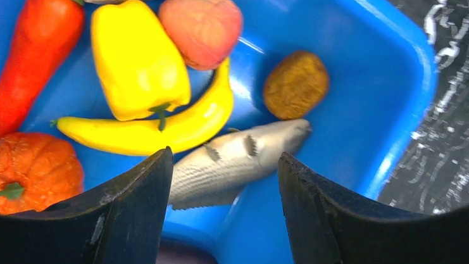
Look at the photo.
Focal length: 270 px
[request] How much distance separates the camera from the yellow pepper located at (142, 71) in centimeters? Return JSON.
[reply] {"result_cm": 19.0}
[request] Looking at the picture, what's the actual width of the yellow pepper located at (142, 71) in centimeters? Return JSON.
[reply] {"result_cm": 5.8}
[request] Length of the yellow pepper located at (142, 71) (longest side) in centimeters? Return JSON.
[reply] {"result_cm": 9.7}
